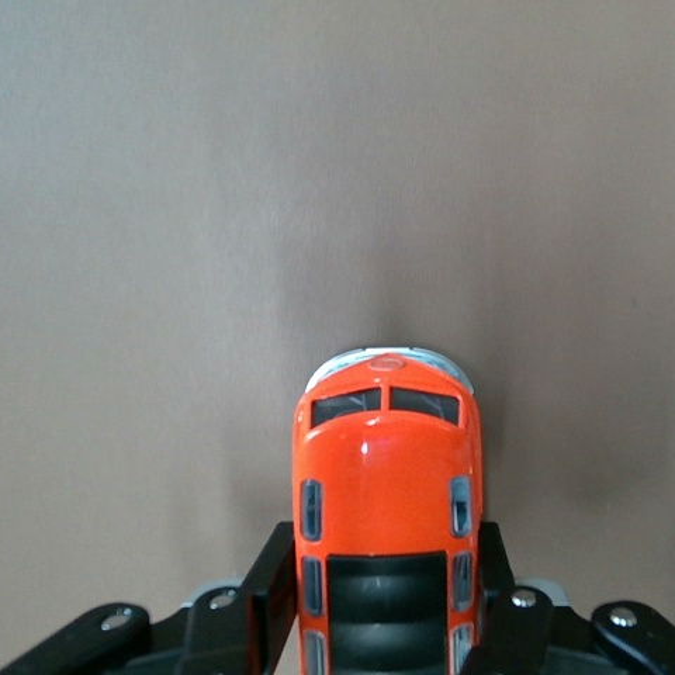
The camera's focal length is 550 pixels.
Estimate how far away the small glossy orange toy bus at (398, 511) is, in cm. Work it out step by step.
Physical size ≈ 4.3 cm
Endpoints: (294, 511), (481, 511)
Apparent size = 481 - 294 = 187 px
Distance from the camera = focal length * physical size / apparent size = 550 * 4.3 / 187 = 12.6 cm
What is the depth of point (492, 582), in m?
0.125
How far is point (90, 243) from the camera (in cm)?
16.3
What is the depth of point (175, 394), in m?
0.167
